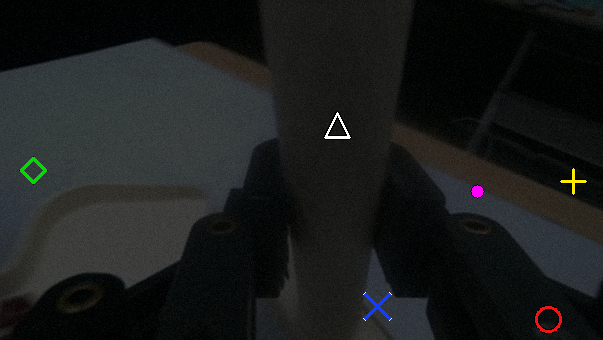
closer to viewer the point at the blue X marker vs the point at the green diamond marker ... The point at the blue X marker
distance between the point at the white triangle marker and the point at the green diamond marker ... 29.5cm
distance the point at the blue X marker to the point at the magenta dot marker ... 17.9cm
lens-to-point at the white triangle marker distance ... 6.8cm
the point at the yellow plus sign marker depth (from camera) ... 167.7cm
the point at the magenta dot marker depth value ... 34.9cm
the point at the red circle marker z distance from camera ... 5.2cm
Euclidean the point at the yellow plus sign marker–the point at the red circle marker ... 202.2cm
